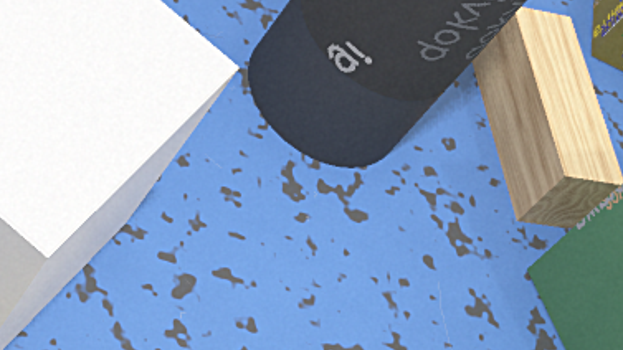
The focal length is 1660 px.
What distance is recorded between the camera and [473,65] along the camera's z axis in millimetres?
631

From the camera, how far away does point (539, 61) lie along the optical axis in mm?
602

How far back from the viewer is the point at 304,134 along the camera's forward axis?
0.556 m

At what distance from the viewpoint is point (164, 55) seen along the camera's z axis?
439mm

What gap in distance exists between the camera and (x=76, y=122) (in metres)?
0.412

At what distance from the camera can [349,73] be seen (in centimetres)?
53.3

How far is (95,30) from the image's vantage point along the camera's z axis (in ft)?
1.418

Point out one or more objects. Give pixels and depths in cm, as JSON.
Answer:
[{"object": "block", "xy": [546, 119], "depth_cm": 58.7}, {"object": "box", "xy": [2, 164], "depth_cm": 39.3}]
